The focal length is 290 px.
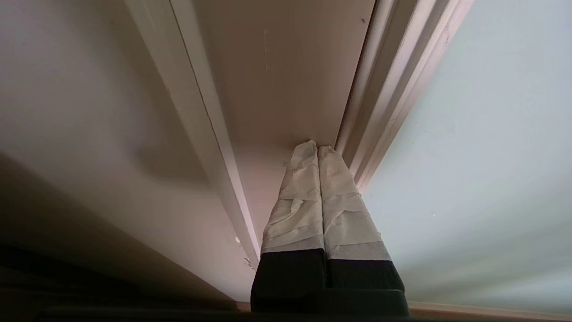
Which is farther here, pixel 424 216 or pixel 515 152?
pixel 424 216

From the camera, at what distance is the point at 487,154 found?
181 millimetres

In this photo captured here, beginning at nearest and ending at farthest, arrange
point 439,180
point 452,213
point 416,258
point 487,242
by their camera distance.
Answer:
point 439,180, point 452,213, point 487,242, point 416,258

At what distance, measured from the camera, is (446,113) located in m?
0.152

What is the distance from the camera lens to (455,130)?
0.537ft

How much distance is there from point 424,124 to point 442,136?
1.7 cm

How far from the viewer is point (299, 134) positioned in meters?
0.168

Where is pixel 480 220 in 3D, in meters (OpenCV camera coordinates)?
(0.177, 0.050, 0.263)

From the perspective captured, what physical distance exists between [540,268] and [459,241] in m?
0.174

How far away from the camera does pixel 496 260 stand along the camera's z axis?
360mm

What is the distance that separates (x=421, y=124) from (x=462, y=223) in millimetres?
163

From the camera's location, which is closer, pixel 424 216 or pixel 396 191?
pixel 396 191

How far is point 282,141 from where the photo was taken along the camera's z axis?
0.175 m

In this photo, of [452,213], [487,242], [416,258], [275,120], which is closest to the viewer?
[275,120]

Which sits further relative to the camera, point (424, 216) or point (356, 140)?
point (424, 216)

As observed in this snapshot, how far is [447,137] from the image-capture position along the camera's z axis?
0.168 meters

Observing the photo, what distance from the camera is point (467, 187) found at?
0.708ft

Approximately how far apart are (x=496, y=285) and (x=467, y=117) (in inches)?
18.31

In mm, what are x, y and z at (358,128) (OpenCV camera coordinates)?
(39, -20, 157)

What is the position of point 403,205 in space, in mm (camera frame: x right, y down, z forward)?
(99, 33, 242)

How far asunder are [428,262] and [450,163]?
242 mm

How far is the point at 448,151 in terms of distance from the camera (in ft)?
0.590

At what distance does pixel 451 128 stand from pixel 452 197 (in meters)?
0.092
